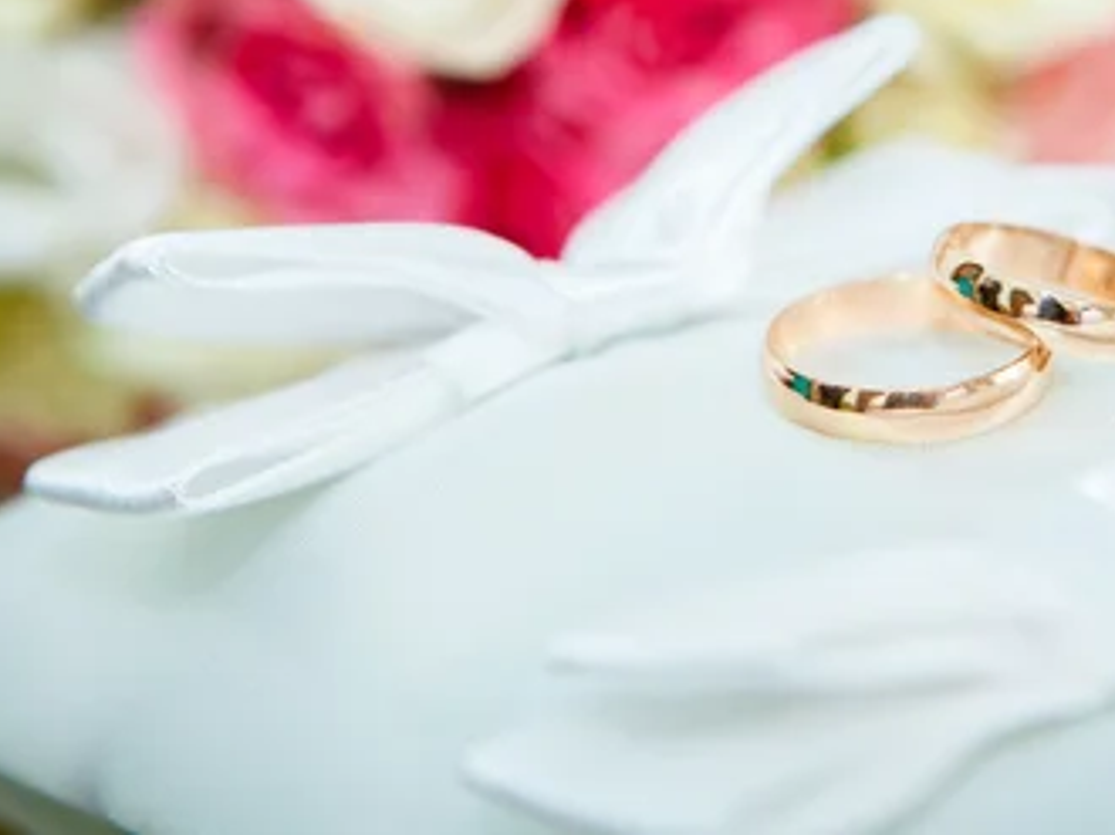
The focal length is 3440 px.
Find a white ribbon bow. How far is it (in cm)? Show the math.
Location: (447, 295)
Edges: (28, 478), (913, 52)
Size in pixels = √((913 - 28)² + (478 - 52)²) = 982 px
Actual size ≈ 7.7 cm
Depth = focal length · actual size / size in pixels = 3440 · 7.7 / 982 = 27.0 cm
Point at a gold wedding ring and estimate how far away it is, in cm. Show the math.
Location: (900, 403)
Edges: (765, 353), (1049, 380)
Size in pixels = √((1049 - 765)² + (380 - 353)²) = 285 px
Actual size ≈ 2.1 cm
Depth = focal length · actual size / size in pixels = 3440 · 2.1 / 285 = 25.3 cm
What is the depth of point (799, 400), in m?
0.252
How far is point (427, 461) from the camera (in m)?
0.258
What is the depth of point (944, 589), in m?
0.226
